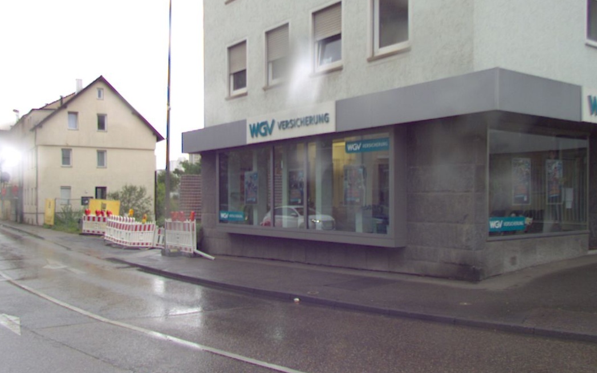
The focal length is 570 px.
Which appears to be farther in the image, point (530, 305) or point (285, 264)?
point (285, 264)

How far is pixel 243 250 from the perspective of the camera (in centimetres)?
1602

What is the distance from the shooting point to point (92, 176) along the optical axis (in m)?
44.0

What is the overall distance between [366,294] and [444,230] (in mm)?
2067

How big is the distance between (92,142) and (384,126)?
1466 inches

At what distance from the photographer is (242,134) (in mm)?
15014

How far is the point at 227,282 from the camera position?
38.4 feet

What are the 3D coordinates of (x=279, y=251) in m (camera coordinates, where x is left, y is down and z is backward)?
(0.52, 1.64, -14.77)

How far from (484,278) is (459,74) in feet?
11.4

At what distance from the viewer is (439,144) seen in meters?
11.1

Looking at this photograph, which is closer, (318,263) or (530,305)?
(530,305)

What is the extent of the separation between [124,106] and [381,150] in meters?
37.9

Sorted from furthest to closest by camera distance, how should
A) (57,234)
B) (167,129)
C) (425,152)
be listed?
(57,234) → (167,129) → (425,152)

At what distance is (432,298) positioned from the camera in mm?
9361

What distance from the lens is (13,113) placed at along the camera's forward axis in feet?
159

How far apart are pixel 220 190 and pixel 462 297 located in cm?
860

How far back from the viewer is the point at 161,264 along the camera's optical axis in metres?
15.3

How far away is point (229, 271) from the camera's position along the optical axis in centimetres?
1363

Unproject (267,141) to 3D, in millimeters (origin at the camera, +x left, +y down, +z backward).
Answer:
(793, -1095, -14158)

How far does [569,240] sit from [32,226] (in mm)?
41509

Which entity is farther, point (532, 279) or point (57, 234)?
point (57, 234)

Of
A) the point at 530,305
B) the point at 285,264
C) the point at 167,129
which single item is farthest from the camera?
the point at 167,129

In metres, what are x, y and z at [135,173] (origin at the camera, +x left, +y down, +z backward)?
(13.53, -1.07, -46.06)
